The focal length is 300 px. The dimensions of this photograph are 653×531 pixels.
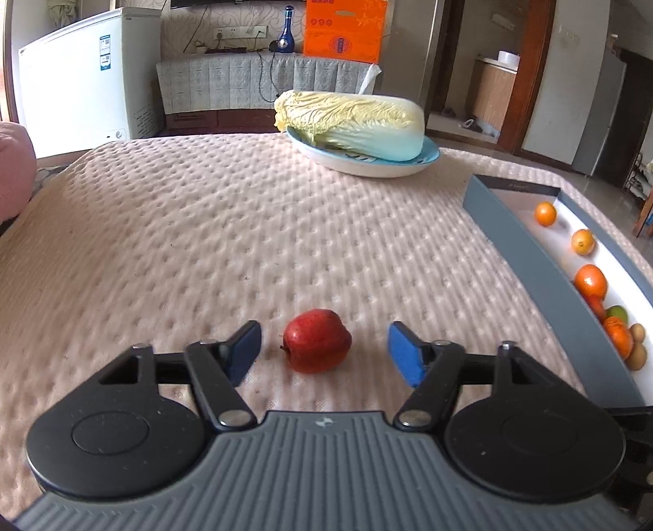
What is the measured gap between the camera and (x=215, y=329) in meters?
0.173

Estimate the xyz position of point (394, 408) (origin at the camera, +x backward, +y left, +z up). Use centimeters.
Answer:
(-14.5, -3.7, -8.1)

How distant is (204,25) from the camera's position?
142.8cm

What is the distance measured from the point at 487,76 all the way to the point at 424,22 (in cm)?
152.7

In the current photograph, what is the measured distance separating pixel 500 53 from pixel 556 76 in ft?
2.726

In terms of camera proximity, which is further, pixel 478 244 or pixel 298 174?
pixel 298 174

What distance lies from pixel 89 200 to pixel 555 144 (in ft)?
10.614

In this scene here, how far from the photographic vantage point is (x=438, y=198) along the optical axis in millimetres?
328

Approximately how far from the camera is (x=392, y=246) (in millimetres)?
251

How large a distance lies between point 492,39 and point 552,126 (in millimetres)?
1370

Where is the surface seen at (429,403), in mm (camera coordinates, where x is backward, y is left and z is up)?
(-64, -25, -35)

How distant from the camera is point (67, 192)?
272mm

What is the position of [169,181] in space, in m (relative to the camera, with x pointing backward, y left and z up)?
(-0.301, 0.173, 0.083)

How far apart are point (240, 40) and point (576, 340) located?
2.128 metres

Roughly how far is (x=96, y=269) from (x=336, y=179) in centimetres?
25.8

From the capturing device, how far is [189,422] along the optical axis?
0.176 feet

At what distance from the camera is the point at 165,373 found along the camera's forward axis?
0.273ft

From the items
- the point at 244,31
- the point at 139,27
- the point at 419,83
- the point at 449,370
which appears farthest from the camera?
the point at 419,83

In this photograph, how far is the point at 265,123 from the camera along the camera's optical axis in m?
1.561

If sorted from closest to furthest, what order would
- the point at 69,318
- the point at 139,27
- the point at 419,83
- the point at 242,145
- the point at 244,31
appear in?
the point at 69,318 → the point at 242,145 → the point at 139,27 → the point at 244,31 → the point at 419,83

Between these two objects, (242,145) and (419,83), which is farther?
(419,83)

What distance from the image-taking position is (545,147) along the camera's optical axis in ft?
7.074

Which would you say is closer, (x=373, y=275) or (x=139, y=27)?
(x=373, y=275)
